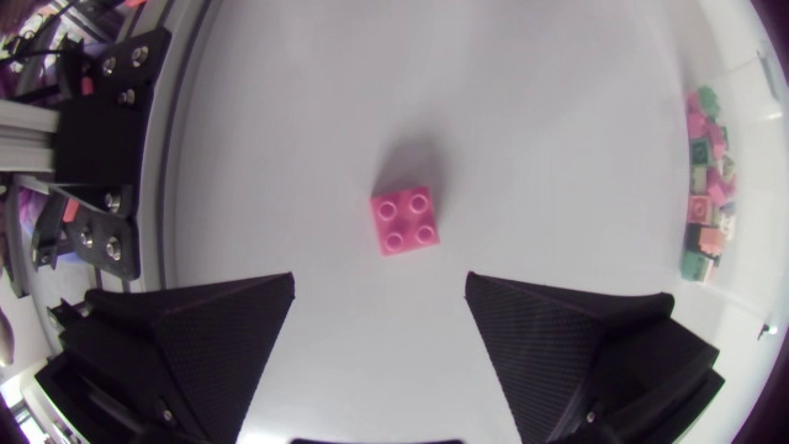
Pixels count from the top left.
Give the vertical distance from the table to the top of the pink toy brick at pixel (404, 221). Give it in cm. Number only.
2.3
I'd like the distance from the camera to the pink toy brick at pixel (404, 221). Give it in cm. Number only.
14.2
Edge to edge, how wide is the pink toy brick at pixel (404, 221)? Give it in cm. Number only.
3.0
